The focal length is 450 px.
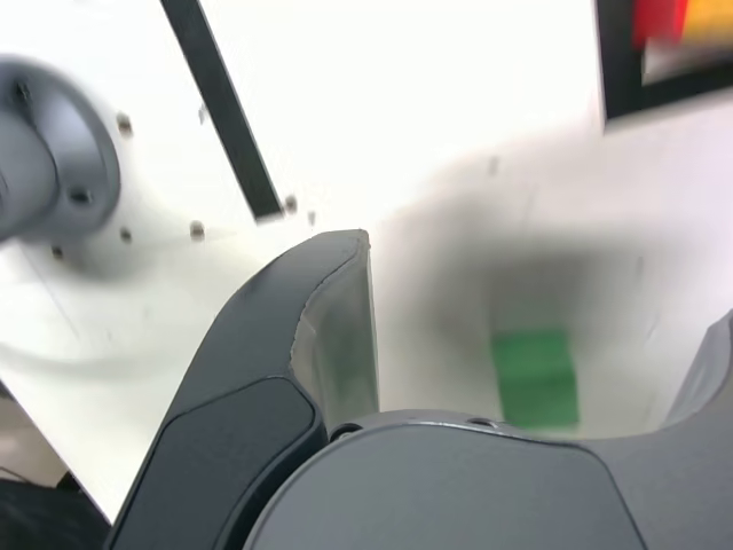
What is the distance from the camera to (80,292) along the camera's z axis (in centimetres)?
31.2

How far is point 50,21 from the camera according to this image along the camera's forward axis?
0.231m

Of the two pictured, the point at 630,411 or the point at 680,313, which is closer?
the point at 680,313

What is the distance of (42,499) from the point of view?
840mm

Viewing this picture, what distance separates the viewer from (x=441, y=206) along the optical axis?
23.9 centimetres

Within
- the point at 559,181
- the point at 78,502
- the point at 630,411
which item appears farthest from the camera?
the point at 78,502

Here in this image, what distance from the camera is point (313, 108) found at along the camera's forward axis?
22.8 centimetres

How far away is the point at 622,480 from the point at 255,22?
234mm

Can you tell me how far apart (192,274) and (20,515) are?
87.0 cm

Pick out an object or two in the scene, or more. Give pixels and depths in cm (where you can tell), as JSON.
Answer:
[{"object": "green cube", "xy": [534, 378], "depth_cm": 23.1}, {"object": "red cube", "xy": [659, 17]}]

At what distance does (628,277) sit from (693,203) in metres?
0.047

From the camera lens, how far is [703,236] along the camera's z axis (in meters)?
0.222

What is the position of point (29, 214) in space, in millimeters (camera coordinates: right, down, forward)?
(-182, -33, 241)

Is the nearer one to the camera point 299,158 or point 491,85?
point 491,85

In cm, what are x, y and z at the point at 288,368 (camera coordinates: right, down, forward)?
(-1.3, 1.6, 7.6)

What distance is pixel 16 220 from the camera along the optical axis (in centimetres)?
23.6

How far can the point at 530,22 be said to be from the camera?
19.5 cm

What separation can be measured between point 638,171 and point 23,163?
0.307 metres
